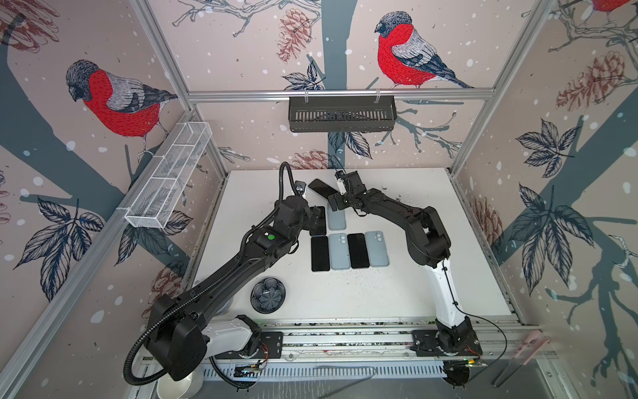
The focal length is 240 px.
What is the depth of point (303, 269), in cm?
90.6
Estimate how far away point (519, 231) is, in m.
0.847
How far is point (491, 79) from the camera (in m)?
0.937
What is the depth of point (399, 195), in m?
1.149
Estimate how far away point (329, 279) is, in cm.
88.8
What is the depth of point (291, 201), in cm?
59.8
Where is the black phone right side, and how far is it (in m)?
(357, 245), 0.969 m
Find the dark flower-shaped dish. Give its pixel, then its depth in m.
(267, 295), 0.837 m
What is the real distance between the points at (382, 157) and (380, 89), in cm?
36.6
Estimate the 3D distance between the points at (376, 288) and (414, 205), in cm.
44.0
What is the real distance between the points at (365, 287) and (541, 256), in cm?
56.4
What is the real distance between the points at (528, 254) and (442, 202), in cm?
38.0
